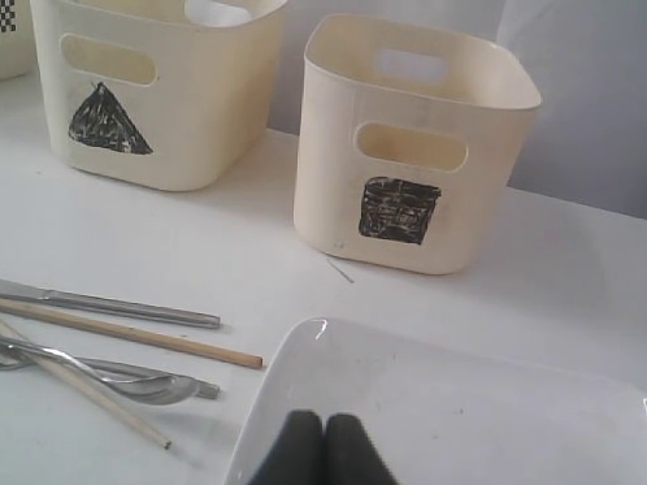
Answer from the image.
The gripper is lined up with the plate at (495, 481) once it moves 95 millimetres to the right and 149 millimetres down.
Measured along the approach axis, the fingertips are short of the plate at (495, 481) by 187 millimetres.
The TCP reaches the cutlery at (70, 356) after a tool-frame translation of 146 millimetres to the left, 100 millimetres down and 240 millimetres forward.
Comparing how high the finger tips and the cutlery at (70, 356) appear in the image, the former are lower.
